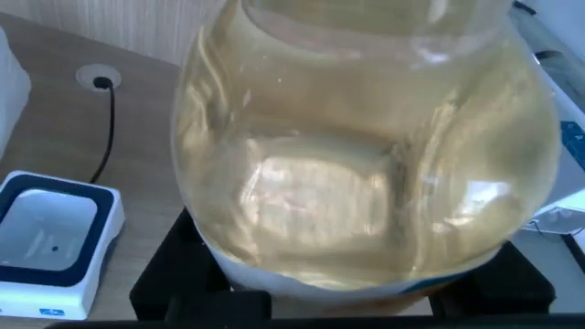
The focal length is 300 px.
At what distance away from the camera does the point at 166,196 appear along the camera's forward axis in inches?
14.96

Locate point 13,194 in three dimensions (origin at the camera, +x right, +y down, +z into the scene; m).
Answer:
(-0.244, 0.029, 0.255)

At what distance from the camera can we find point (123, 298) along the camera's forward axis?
0.985 feet

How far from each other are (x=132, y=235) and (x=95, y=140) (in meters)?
0.139

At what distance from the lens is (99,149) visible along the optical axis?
37.6 centimetres

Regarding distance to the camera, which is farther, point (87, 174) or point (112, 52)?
point (112, 52)

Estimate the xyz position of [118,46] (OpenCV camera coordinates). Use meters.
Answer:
(-0.281, -0.185, 0.474)

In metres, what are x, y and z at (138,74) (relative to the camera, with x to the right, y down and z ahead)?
(-0.246, -0.138, 0.469)

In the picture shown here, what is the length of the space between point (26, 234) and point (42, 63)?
28.4 centimetres

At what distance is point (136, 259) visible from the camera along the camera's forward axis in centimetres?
32.5

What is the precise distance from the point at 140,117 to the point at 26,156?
0.137 metres

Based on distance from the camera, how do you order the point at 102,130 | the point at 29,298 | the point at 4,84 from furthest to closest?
the point at 102,130, the point at 4,84, the point at 29,298

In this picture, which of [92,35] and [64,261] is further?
[92,35]

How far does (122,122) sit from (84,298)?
244 millimetres

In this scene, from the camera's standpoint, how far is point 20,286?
0.228 meters

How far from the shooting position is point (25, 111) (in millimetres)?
363

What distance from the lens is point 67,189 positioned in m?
0.275

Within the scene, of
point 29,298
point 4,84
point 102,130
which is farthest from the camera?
point 102,130

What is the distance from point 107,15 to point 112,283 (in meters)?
0.377

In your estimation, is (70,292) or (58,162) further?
(58,162)

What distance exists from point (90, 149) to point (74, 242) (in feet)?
0.511

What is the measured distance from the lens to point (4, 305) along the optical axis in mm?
234

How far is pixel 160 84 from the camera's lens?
1.556 feet
